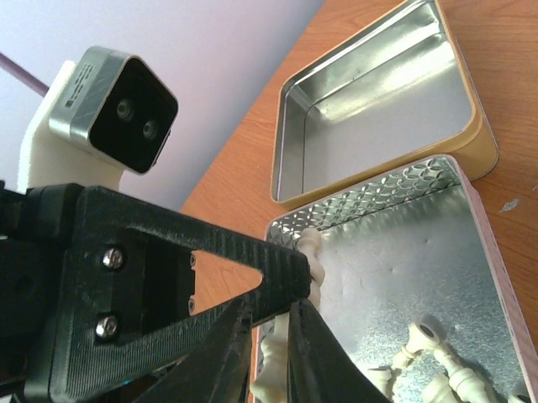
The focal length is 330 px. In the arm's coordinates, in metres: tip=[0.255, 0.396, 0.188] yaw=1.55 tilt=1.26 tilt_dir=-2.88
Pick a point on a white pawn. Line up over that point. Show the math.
White pawn: pixel (423, 337)
Where the gripper would land: (283, 315)
Error right in the image ≈ -0.011 m, ignoring height (the point only appears right of the landing spot because of the viewpoint)
Error up in the image ≈ 0.026 m, ignoring height (the point only appears below the landing spot because of the viewpoint)
Image right, in the arm's axes = (cos(yaw), sin(yaw)) = (cos(1.55), sin(1.55)) = (0.021, 1.000)
Image up, in the arm's axes = (-sin(yaw), cos(yaw)) = (-1.000, 0.021)
Move = error right · image right + error up · image up = -0.011 · (0.021, 1.000) + 0.026 · (-1.000, 0.021) = (-0.026, -0.010) m
New position = tip + move = (0.255, 0.396) + (-0.026, -0.010) = (0.229, 0.386) m
Length of the move = √((-0.026)² + (-0.010)²) = 0.028 m
Lined up before the move (within 0.02 m)? 0.028 ≥ 0.02, so no
